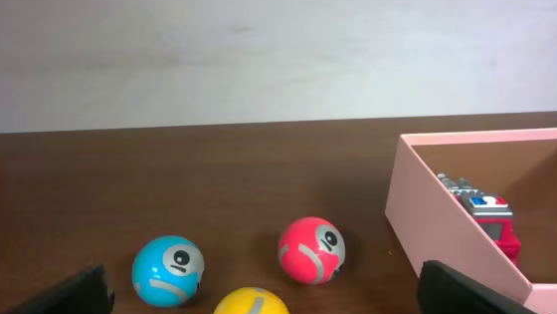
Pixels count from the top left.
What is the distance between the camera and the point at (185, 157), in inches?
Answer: 20.2 inches
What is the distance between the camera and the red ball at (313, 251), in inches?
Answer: 10.5 inches
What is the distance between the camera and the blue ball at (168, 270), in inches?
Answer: 9.7 inches
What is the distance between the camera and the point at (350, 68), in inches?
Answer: 23.0 inches
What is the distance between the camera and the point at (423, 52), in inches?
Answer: 22.7 inches
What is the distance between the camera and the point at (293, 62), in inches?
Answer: 22.6 inches
